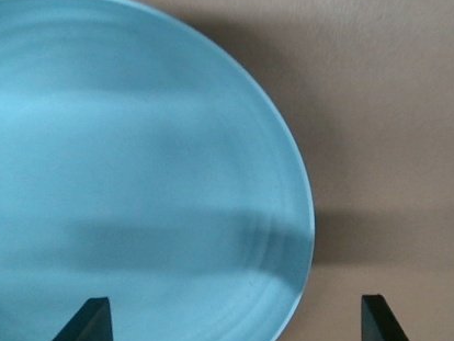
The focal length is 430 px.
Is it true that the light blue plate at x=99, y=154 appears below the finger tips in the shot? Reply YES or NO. NO
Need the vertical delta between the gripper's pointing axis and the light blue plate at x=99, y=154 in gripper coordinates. up 53mm
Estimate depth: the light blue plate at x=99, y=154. 197mm
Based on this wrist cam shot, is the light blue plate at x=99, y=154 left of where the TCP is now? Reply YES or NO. YES
